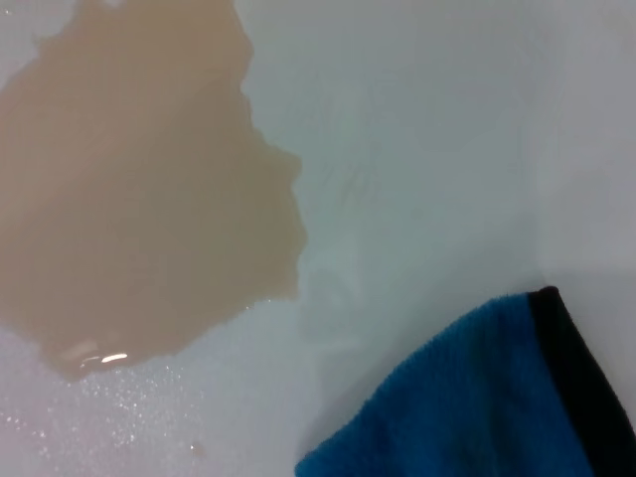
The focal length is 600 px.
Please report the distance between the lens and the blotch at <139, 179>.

around 0.248m

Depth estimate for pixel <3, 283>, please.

around 0.246m

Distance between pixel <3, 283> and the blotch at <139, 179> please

around 0.069m

